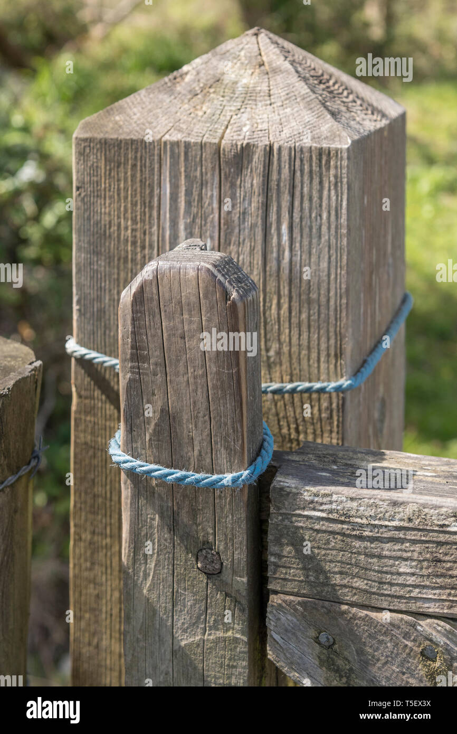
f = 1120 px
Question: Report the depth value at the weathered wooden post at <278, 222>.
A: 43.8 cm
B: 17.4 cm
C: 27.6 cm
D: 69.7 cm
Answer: D: 69.7 cm

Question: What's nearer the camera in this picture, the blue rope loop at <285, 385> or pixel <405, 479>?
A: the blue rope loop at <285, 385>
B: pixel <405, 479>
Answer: B: pixel <405, 479>

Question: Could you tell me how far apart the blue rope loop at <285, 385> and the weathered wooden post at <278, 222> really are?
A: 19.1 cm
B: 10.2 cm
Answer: B: 10.2 cm

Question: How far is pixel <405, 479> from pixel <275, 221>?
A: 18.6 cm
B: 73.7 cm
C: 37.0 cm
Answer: A: 18.6 cm

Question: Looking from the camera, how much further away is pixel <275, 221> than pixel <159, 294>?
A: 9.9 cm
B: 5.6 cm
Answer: A: 9.9 cm

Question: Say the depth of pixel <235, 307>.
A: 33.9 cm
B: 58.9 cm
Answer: B: 58.9 cm

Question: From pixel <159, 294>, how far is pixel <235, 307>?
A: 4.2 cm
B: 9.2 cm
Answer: A: 4.2 cm

